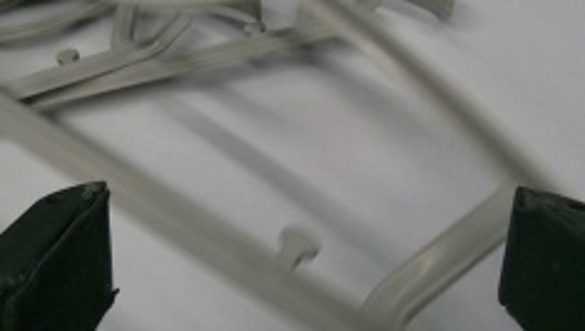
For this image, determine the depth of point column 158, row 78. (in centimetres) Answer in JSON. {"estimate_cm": 24.2}
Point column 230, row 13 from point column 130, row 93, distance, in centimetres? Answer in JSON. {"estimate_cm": 6.7}
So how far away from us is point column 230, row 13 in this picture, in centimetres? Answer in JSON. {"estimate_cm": 27.6}
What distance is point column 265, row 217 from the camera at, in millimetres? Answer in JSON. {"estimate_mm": 206}
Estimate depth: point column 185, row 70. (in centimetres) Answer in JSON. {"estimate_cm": 24.4}
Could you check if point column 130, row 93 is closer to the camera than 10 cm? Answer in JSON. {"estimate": false}
